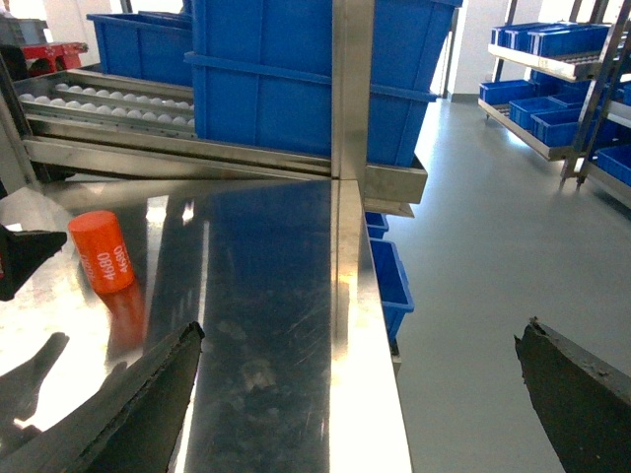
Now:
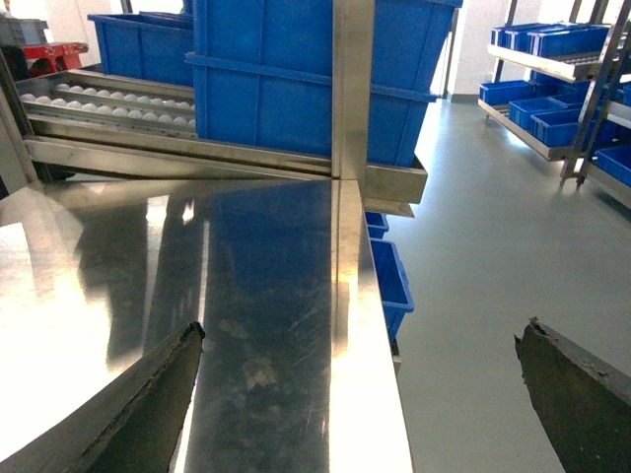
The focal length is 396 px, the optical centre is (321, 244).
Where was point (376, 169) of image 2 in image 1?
[375, 169]
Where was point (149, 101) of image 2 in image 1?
[148, 100]
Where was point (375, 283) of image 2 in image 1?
[374, 284]
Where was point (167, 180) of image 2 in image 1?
[166, 181]
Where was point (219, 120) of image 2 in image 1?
[218, 120]
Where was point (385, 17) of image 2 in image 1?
[384, 16]
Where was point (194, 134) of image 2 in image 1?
[194, 134]
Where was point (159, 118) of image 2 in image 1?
[158, 118]
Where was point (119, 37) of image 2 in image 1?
[119, 37]
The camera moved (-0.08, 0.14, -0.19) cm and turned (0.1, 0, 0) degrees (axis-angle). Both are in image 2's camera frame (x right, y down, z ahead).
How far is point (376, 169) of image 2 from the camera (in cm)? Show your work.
In image 1: (375, 169)
Lens distortion: small
With the camera's turn undone = (375, 169) rotated by (-0.1, 0, 0) degrees = (375, 170)
Disparity in x = 375 - 376 = -1 px, too small to triangulate
Depth by eye ≈ 80.0 cm
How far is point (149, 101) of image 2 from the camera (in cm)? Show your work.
In image 1: (148, 100)
Lens distortion: small
With the camera's turn undone = (148, 100) rotated by (-0.1, 0, 0) degrees = (148, 101)
Disparity in x = 148 - 149 = -1 px, too small to triangulate
Depth by eye ≈ 109.6 cm
